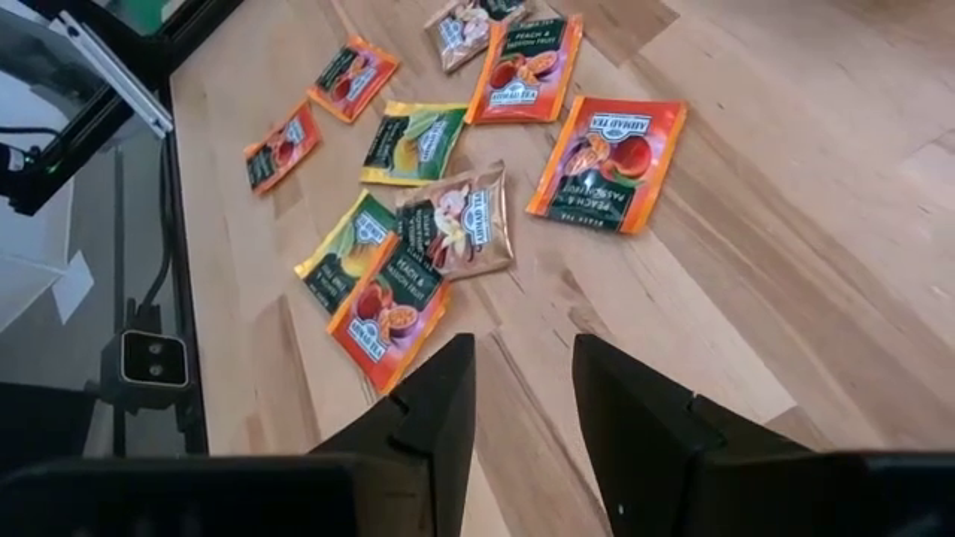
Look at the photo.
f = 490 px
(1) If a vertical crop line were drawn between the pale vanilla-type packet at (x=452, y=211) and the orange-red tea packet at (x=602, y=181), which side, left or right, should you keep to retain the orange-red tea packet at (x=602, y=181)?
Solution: Right.
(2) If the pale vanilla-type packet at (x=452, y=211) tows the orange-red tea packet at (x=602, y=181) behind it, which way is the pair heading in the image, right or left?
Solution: Left.
